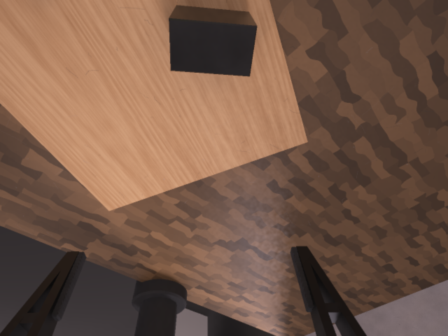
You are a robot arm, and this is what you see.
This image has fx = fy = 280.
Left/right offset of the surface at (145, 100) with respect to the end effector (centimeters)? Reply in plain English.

The lateral shift required before the jaws line up with the surface at (145, 100) is 5.0 centimeters left.

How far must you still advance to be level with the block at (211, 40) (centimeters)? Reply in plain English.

In the pointing direction, the distance still to close between the jaws and the block at (211, 40) is 11.6 centimeters.

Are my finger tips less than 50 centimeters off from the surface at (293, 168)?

Yes.

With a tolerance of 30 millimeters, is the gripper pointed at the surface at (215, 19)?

No.

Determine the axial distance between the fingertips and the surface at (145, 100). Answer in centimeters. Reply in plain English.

The surface at (145, 100) lies ahead of the gripper tips, along the gripper axis, by 16.8 centimeters.

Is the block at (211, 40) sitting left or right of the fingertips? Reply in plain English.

Compared with the jaws, the block at (211, 40) is off to the right.

